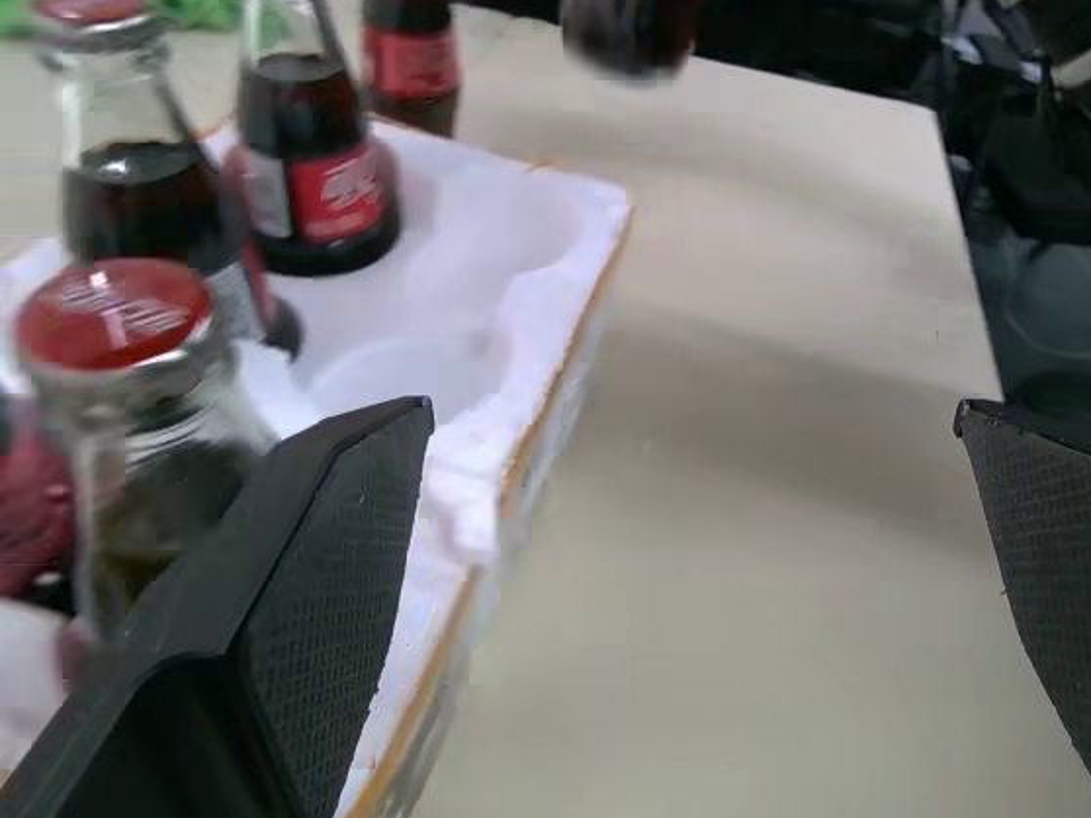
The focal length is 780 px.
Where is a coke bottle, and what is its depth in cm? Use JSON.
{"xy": [411, 40], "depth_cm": 40.1}
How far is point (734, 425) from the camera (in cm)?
36.8
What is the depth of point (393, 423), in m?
0.089
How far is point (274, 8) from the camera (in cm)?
26.1
